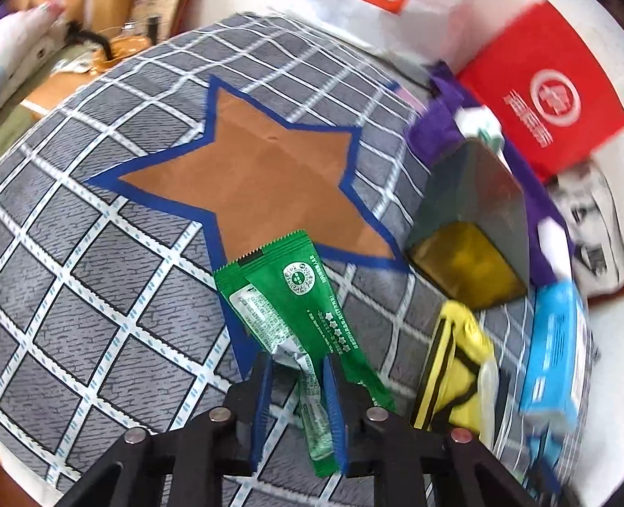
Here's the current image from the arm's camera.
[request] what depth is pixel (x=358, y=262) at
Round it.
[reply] approx. 16 cm
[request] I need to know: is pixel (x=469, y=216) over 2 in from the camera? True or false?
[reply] true
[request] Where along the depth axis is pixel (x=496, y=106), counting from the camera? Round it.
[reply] approx. 31 cm
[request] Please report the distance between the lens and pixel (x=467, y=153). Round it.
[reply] approx. 18 cm
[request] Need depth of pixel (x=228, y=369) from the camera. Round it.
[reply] approx. 11 cm
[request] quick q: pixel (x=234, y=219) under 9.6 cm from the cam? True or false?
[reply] false
